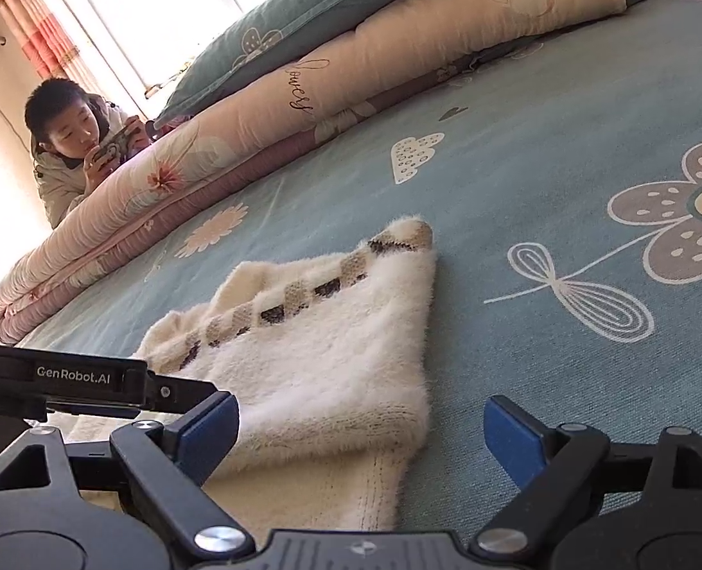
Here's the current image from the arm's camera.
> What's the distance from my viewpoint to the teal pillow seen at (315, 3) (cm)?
Roughly 75.7 centimeters.
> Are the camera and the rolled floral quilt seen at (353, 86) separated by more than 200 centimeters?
No.
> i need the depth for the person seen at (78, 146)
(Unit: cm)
Roughly 113.3 centimeters.
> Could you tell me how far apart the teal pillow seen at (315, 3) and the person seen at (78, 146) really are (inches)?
Roughly 31.2 inches.
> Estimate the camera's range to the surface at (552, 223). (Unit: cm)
Roughly 30.1 centimeters.
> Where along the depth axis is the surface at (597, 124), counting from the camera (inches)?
Roughly 14.3 inches.
